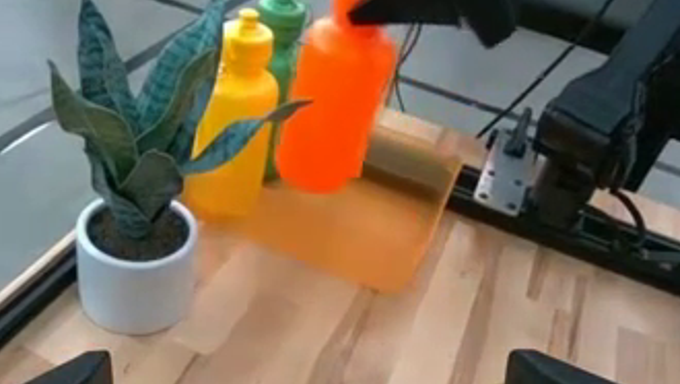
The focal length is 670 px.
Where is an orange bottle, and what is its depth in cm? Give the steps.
Position in the image: (334, 77)
Edge pixels: (299, 57), (385, 86)
Span in pixels = √((385 - 299)² + (86 - 57)²) = 91 px
Actual span ≈ 6.9 cm
Depth = focal length · actual span / span in pixels = 670 · 6.9 / 91 = 50.8 cm
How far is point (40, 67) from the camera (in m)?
2.60
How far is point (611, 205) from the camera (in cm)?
77.3
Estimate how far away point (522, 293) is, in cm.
64.3
